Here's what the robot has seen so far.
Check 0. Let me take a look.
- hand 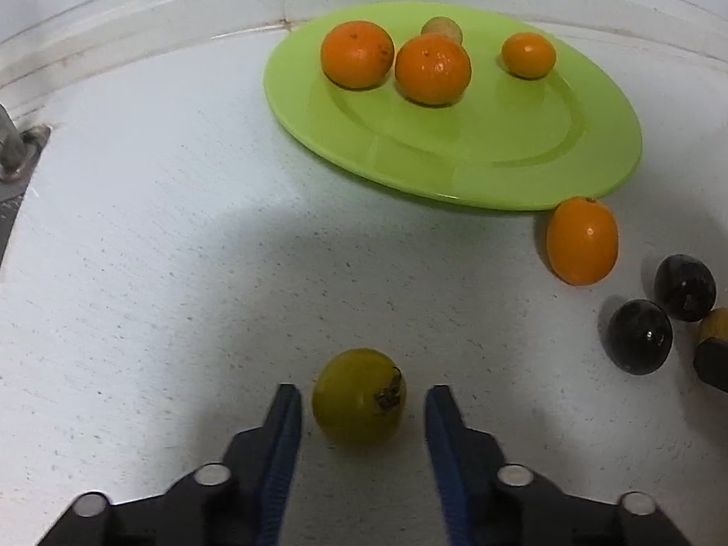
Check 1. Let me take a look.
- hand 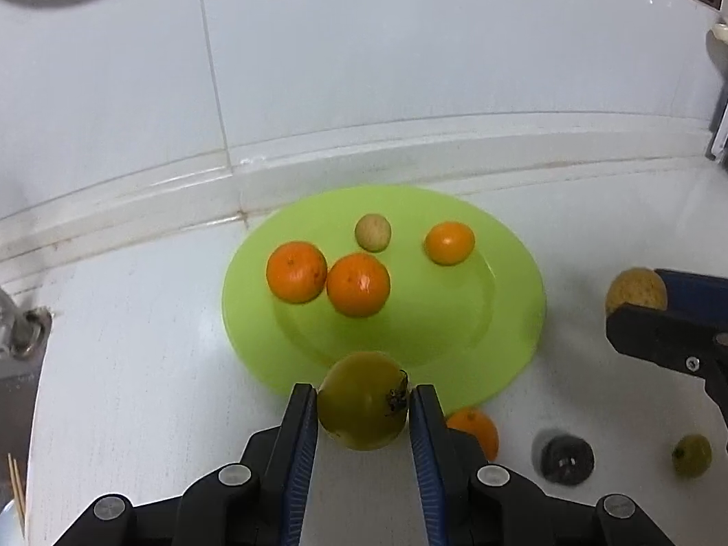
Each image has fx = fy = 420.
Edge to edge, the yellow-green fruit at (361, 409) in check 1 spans 2.5 cm.
